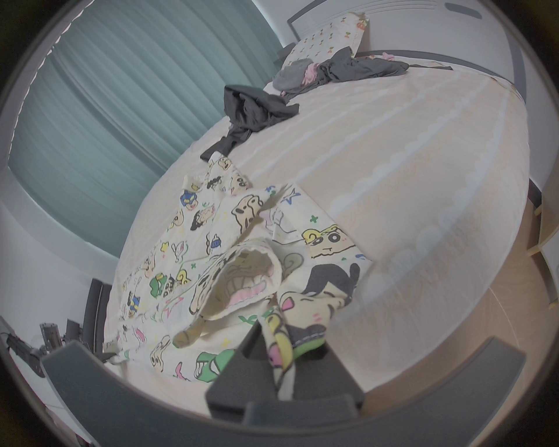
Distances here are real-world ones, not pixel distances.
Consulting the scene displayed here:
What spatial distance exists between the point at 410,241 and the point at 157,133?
176.8 cm

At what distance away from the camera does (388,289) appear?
86 mm

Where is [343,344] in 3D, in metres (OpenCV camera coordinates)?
(0.045, 0.084, 0.082)

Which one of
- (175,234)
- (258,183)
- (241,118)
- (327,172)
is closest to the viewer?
(327,172)

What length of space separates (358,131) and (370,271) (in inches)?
7.64

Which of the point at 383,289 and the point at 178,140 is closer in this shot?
the point at 383,289

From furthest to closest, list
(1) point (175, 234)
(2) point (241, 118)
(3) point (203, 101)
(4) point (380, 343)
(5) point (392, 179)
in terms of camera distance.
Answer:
(3) point (203, 101), (2) point (241, 118), (1) point (175, 234), (5) point (392, 179), (4) point (380, 343)

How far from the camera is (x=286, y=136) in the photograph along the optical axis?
0.898ft

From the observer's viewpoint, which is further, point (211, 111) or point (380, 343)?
point (211, 111)

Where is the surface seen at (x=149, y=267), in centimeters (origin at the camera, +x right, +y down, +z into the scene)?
(-28.3, 9.5, 25.7)

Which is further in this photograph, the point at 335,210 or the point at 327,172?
the point at 327,172

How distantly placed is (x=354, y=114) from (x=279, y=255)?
10.50 inches

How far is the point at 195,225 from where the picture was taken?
0.25 meters

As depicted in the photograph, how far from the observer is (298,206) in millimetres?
152

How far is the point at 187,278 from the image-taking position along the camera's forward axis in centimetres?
15.8

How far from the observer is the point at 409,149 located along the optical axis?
0.13 meters

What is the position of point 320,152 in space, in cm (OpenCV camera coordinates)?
(5.8, -9.9, 19.6)

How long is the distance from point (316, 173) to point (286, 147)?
10.5 cm

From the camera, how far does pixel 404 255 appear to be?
90mm

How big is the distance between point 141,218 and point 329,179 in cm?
101.7

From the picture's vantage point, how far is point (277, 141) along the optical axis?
0.28 m

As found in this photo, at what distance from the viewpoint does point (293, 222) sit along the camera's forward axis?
142mm

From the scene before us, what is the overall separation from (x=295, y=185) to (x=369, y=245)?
10.9 cm
